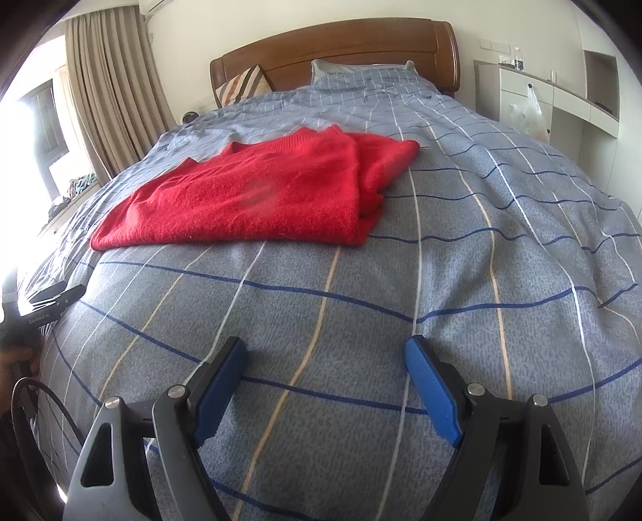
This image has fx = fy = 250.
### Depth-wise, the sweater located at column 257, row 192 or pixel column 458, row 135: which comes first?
sweater located at column 257, row 192

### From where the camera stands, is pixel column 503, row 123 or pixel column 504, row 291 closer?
pixel column 504, row 291

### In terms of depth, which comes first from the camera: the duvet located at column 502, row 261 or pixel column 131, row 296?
duvet located at column 502, row 261

